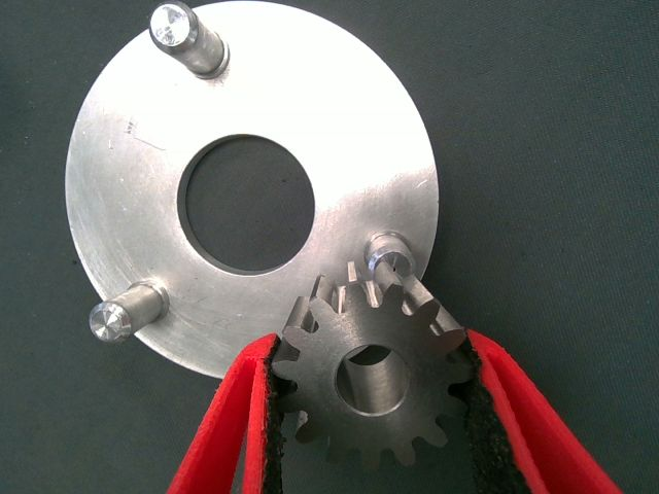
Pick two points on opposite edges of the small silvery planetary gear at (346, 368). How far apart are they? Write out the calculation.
True size ≈ 3.5 cm
Endpoints: (276, 355), (447, 388)
Size in pixels = √((447 − 276)² + (388 − 355)²) = 174 px
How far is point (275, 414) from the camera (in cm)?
7.5
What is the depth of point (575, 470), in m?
0.061
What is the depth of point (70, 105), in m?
0.147
